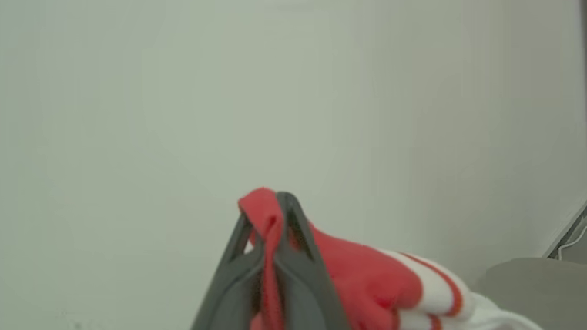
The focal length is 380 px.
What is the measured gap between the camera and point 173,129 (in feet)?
1.331

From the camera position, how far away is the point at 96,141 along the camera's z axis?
1.168 ft

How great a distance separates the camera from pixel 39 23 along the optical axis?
32.0cm

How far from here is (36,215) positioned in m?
0.326

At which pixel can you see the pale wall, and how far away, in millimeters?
(78, 94), 344 millimeters

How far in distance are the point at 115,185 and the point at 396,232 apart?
1.503 feet

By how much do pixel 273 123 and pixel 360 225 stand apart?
0.222 m

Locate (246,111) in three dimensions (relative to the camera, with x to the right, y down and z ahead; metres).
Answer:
(-0.059, -0.066, 0.462)

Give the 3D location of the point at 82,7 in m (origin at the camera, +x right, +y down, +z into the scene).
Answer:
(-0.203, -0.152, 0.342)

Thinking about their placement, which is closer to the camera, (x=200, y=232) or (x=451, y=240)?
(x=200, y=232)

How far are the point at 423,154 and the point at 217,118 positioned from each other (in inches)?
15.88

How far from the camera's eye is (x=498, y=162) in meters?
0.853

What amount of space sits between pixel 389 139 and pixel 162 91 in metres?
0.379

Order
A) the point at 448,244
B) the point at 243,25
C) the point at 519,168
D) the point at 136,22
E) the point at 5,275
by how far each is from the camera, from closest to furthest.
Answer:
the point at 5,275 → the point at 136,22 → the point at 243,25 → the point at 448,244 → the point at 519,168

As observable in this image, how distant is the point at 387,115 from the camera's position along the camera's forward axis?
623 mm

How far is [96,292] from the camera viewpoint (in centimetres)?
35.9

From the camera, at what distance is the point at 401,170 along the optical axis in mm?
649

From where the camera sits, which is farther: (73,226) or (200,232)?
(200,232)
